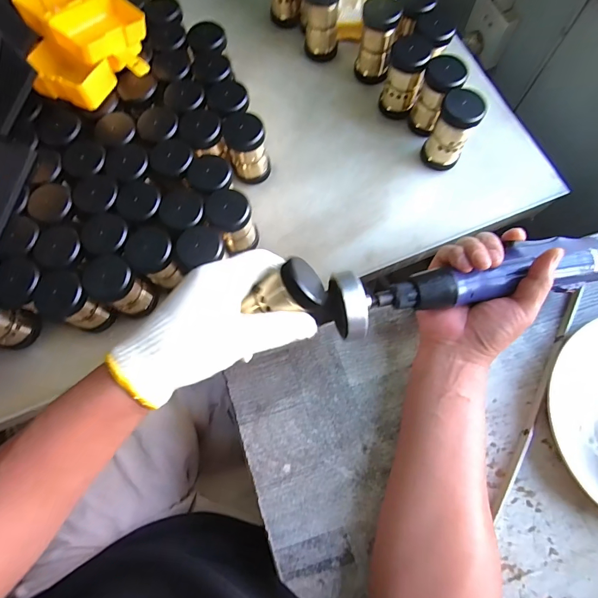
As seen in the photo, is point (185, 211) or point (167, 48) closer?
point (185, 211)

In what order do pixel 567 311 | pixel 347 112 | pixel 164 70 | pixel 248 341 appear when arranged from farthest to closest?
pixel 347 112
pixel 164 70
pixel 567 311
pixel 248 341

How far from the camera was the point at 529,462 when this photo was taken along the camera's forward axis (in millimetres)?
362

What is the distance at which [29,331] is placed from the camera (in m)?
0.401

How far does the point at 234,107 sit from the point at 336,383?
32.1 cm

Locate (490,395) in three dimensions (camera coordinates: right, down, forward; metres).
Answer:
(0.198, 0.100, 0.383)

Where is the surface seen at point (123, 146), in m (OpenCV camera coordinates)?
(-0.188, -0.163, 0.397)

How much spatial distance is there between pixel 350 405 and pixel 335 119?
1.196 ft

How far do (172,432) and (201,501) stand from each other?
105 millimetres

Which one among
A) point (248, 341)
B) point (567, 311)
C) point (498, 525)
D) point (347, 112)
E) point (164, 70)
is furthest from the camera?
point (347, 112)

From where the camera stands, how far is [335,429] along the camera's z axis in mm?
376

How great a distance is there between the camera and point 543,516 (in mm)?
347

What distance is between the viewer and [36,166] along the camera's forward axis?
39.4 centimetres

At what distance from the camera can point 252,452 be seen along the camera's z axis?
1.223 ft

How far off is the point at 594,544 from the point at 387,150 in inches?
18.27

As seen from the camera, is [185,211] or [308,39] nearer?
[185,211]

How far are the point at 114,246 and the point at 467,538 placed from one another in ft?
1.310

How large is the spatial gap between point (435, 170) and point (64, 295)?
0.436 m

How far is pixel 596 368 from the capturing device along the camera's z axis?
0.387 meters

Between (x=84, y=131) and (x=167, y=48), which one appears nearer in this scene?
(x=84, y=131)

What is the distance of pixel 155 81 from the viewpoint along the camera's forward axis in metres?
0.427

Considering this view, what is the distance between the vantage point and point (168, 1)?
0.460 m

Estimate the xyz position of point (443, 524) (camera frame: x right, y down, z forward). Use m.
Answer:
(0.114, 0.179, 0.295)
